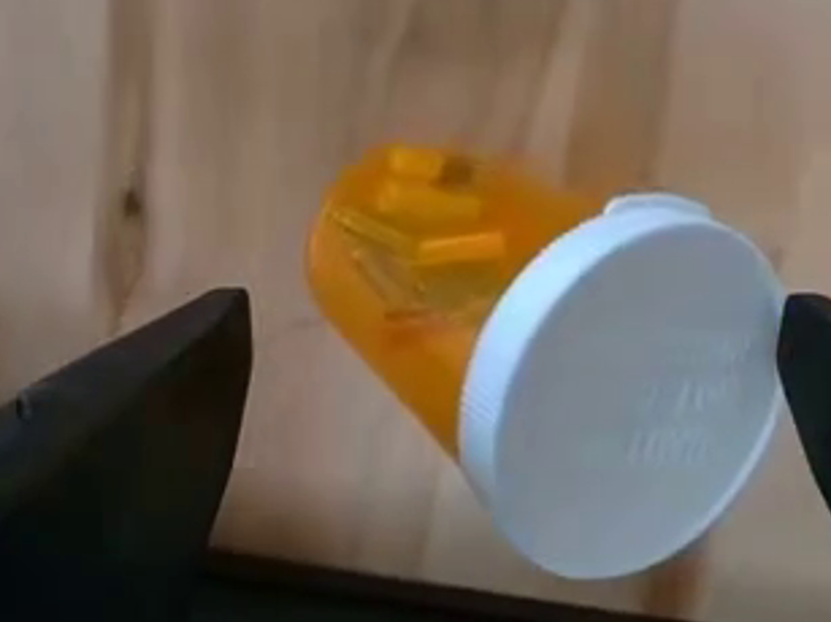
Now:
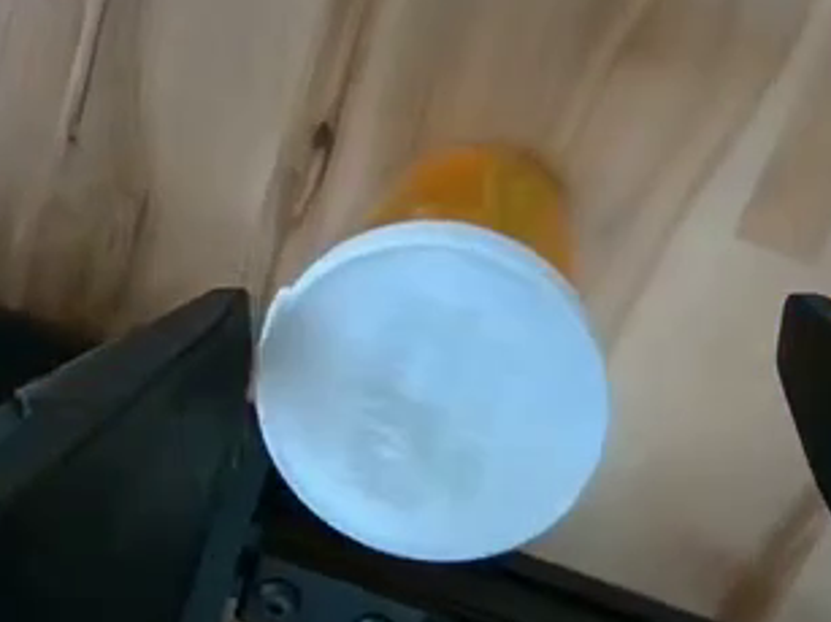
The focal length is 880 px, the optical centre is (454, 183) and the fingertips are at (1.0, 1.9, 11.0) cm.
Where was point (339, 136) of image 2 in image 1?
[148, 199]
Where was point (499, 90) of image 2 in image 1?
[292, 117]
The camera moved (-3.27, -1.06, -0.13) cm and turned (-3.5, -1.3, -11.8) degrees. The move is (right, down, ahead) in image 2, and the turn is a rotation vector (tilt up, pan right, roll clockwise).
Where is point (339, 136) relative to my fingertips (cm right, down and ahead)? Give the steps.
Same point in image 1: (148, 199)
Lens distortion: small
Corrected for the turn = (148, 199) rotated by (3.5, 1.3, 11.8) degrees = (178, 85)
Disparity in x = 178 - 339 = -161 px
Pixels from centre = 178 - 454 = -276 px
Depth = (focal length * move right - pixels from centre * move ahead) / disparity = (880 * (-3.27) - (-276) * (-0.13)) / (-161) = (-2877.6 - 35.88) / (-161) = -2913.48 / (-161) = 18.1 cm
Right of the camera = (x - centre x) * depth / focal length = (339 - 454) * 18.1 / 880 = -2.4 cm
Down from the camera = (y - centre y) * depth / focal length = (136 - 183) * 18.1 / 880 = -1.0 cm
Offset = (right, down, depth) - fingertips = (-2.4, -1.0, 18.1) - (1.0, 1.9, 11.0) = (-3.4, -2.9, 7.1) cm
Would closing now pinch that exact spot? no
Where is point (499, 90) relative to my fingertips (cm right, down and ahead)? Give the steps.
Same point in image 1: (292, 117)
Lens distortion: small
Corrected for the turn = (292, 117) rotated by (3.5, 1.3, 11.8) degrees = (334, 33)
Disparity in x = 334 - 499 = -165 px
Pixels from centre = 334 - 454 = -120 px
Depth = (focal length * move right - pixels from centre * move ahead) / disparity = (880 * (-3.27) - (-120) * (-0.13)) / (-165) = (-2877.6 - 15.6) / (-165) = -2893.2 / (-165) = 17.5 cm
Right of the camera = (x - centre x) * depth / focal length = (499 - 454) * 17.5 / 880 = 0.9 cm
Down from the camera = (y - centre y) * depth / focal length = (90 - 183) * 17.5 / 880 = -1.8 cm
Offset = (right, down, depth) - fingertips = (0.9, -1.8, 17.5) - (1.0, 1.9, 11.0) = (-0.1, -3.7, 6.5) cm
Would closing now pinch that exact spot? no
